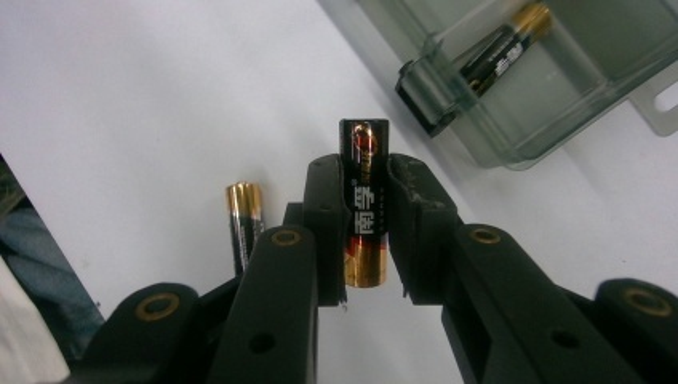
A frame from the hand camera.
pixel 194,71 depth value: 16.0 cm
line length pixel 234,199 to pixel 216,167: 2.3 cm
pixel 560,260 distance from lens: 14.4 cm
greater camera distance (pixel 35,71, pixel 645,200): pixel 35,71
